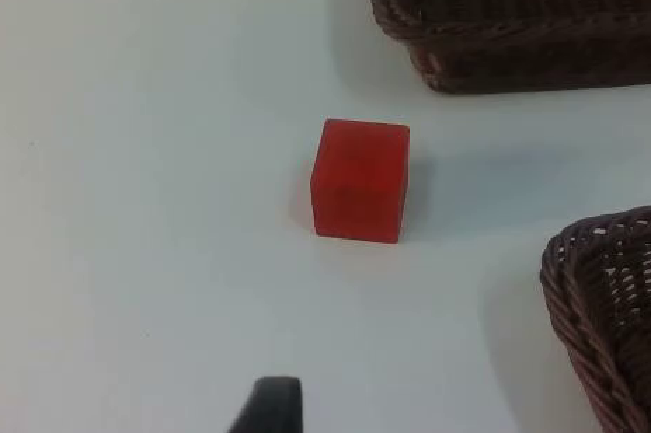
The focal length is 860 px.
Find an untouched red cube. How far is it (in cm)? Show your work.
Pixel: (359, 180)
Opposite edges: (354, 239), (364, 120)
Apparent span = √((364 - 354)² + (239 - 120)²) = 119 px
True span ≈ 6.7 cm
Distance from the camera = focal length × true span / apparent span = 860 × 6.7 / 119 = 48.4 cm
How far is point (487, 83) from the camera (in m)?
0.548
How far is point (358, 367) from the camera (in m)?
0.439
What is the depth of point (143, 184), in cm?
52.8
